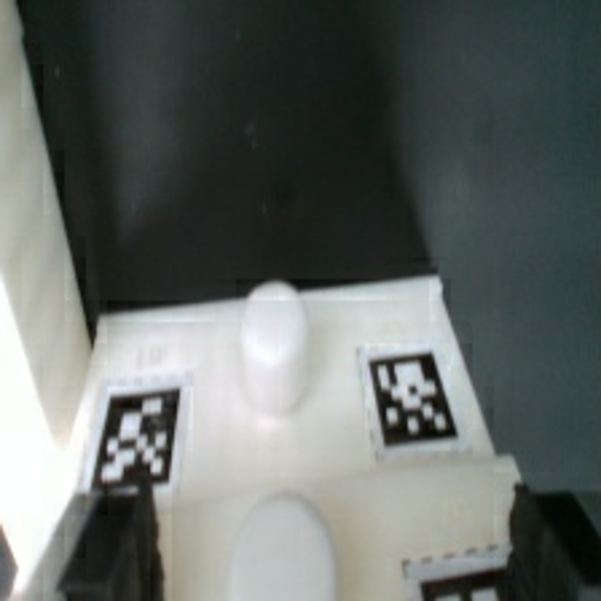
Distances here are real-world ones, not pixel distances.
Please determine how far apart point column 301, row 57 and point column 508, row 52 are. Reply in plain English. Going straight from point column 301, row 57 to point column 508, row 52 covers 0.059 meters.
How far off is point column 65, row 468 from point column 132, row 312? Reply in plain English. Straight-line distance, point column 132, row 312 to point column 65, row 468: 0.035 meters.
How far does the camera sit from point column 465, row 71? Reply in plain English. The distance between the lens and point column 465, row 71 is 0.122 meters.
Point column 484, row 283 farther than point column 301, row 57 by? Reply in plain English. The front-to-back separation from point column 301, row 57 back to point column 484, row 283 is 0.034 meters.
I'd like the distance from the camera to point column 360, row 183. Reply in plain English. Looking through the camera, point column 360, row 183 is about 0.131 meters away.
what depth is point column 132, row 312 at
Reply in plain English. Looking through the camera, point column 132, row 312 is about 0.140 meters away.
What's the camera depth reading for point column 65, row 468? Reply in plain English. Point column 65, row 468 appears at a camera distance of 0.114 meters.
What's the camera's distance to point column 508, row 52? Reply in plain English. Relative to the camera, point column 508, row 52 sits at a depth of 0.121 meters.
